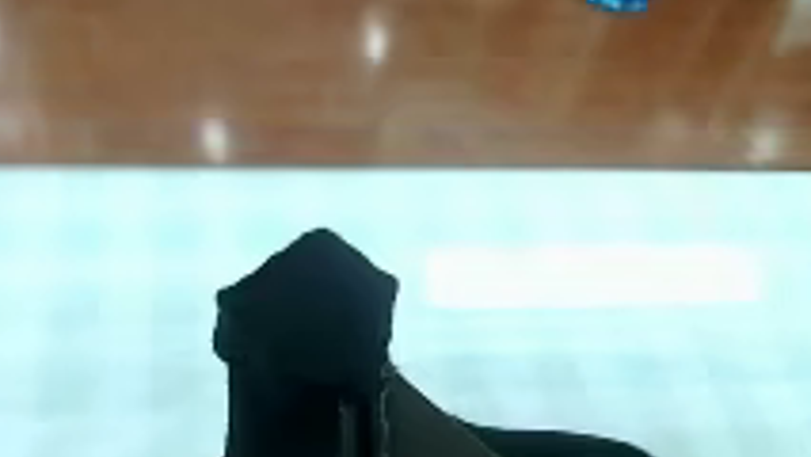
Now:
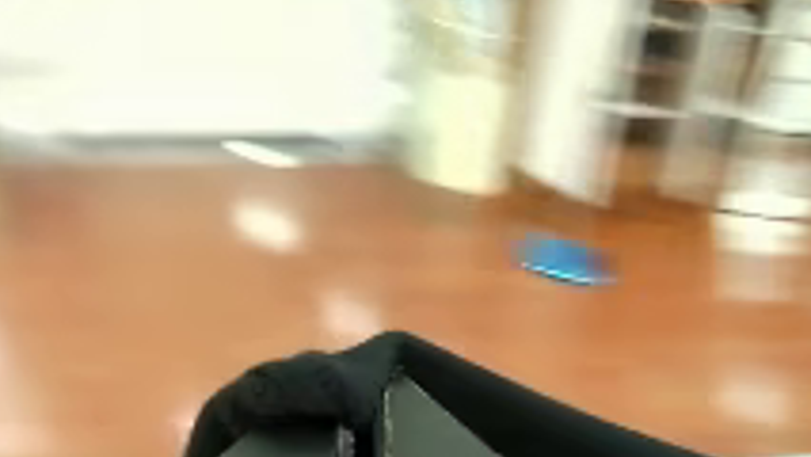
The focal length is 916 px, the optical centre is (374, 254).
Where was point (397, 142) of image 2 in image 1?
out of view
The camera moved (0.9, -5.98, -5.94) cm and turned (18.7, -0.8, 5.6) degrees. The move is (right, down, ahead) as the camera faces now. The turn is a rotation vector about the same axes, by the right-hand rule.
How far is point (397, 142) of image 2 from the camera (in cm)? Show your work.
In image 1: out of view, so can't triangulate
Estimated depth ≈ 160.8 cm
